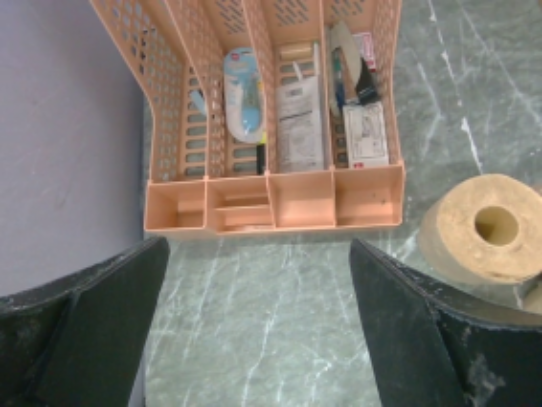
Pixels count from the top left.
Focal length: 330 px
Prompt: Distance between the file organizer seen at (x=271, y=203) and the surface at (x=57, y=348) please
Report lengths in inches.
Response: 14.1 inches

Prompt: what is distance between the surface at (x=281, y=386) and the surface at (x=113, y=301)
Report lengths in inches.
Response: The distance is about 15.8 inches.

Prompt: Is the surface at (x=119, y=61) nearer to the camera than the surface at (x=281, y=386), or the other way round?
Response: The surface at (x=281, y=386), it seems.

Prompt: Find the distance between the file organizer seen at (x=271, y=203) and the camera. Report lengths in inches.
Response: The camera is 16.8 inches from the file organizer seen at (x=271, y=203).

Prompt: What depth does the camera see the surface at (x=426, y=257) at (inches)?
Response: 16.5 inches, roughly.

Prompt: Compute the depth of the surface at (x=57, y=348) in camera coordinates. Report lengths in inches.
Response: It's roughly 2.9 inches from the lens.

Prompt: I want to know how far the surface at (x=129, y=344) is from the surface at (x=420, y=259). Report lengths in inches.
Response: 16.3 inches

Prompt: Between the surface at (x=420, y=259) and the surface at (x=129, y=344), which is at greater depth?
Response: My answer is the surface at (x=420, y=259).

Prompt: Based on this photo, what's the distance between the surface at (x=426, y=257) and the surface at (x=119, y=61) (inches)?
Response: It's about 22.1 inches.

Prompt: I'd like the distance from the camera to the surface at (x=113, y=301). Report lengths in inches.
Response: The camera is 3.9 inches from the surface at (x=113, y=301).

